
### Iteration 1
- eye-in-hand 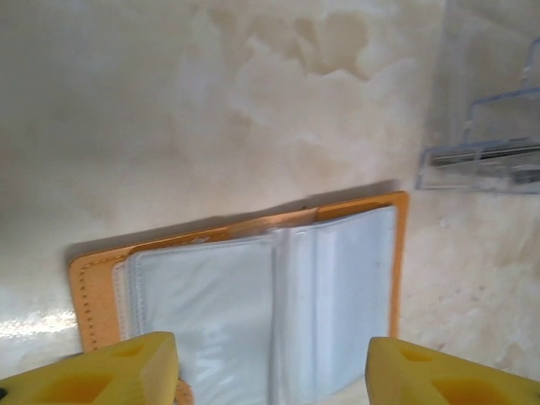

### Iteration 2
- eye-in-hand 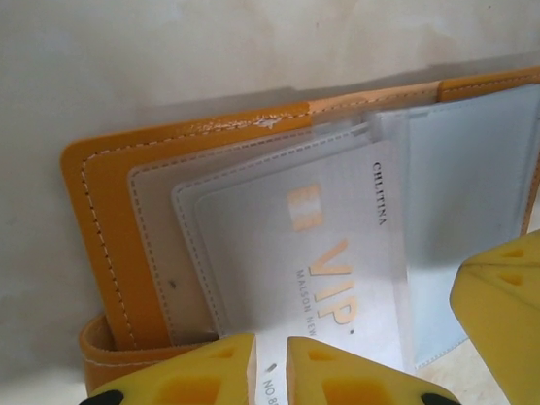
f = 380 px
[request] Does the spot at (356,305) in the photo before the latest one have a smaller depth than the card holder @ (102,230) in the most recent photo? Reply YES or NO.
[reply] NO
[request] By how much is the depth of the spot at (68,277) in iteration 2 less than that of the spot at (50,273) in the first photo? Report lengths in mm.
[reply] 38
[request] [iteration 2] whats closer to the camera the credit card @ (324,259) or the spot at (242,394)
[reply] spot at (242,394)
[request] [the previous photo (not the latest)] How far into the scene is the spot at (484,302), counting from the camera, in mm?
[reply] 277
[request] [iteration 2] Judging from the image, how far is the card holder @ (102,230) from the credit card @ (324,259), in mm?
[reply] 57
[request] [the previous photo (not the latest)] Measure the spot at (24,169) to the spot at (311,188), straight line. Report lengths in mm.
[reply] 110
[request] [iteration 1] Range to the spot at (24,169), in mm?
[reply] 115
